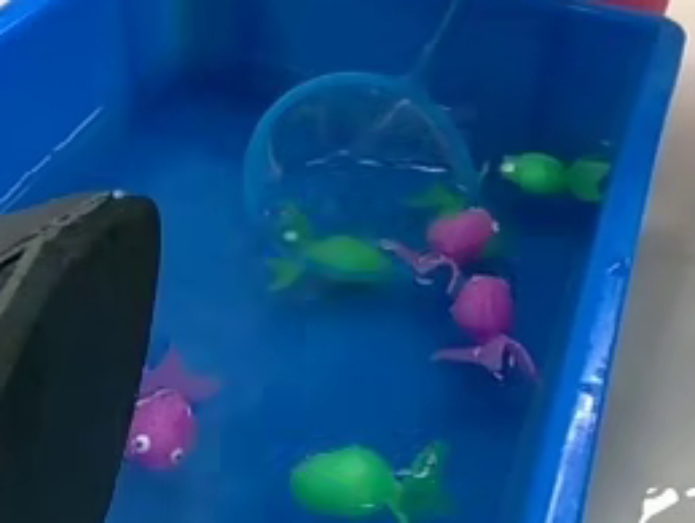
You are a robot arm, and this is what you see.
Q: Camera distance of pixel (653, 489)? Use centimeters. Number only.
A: 27.9
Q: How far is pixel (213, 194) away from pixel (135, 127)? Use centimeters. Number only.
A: 4.2
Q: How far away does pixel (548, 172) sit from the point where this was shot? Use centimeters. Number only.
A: 34.5
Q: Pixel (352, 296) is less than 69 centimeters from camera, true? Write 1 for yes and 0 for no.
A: 1
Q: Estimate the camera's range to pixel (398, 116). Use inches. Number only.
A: 14.1
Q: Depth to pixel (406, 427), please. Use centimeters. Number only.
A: 27.7
